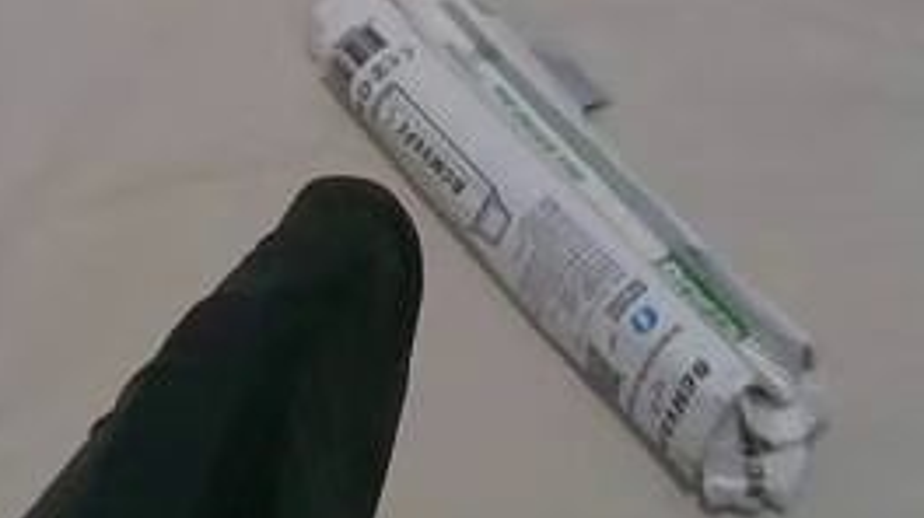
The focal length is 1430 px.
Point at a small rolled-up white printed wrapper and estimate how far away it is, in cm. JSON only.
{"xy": [561, 229], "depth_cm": 27.3}
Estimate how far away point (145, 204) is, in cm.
29.4
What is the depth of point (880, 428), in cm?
25.4
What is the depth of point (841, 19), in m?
0.314
